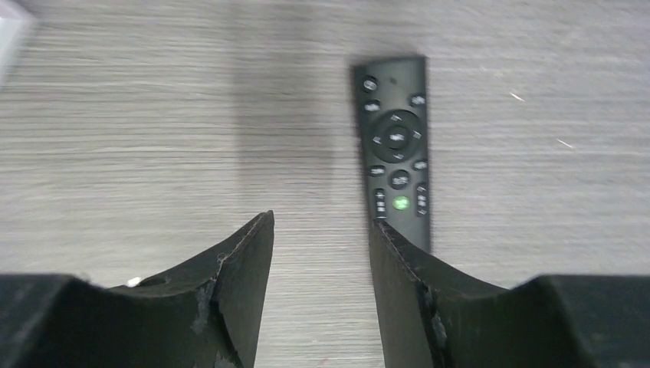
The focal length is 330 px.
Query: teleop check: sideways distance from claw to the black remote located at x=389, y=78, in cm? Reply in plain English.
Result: The left-right offset of the black remote located at x=389, y=78 with respect to the end effector is 3.5 cm to the right.
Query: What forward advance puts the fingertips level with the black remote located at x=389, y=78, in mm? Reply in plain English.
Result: The approach-axis offset between the TCP and the black remote located at x=389, y=78 is 70 mm.
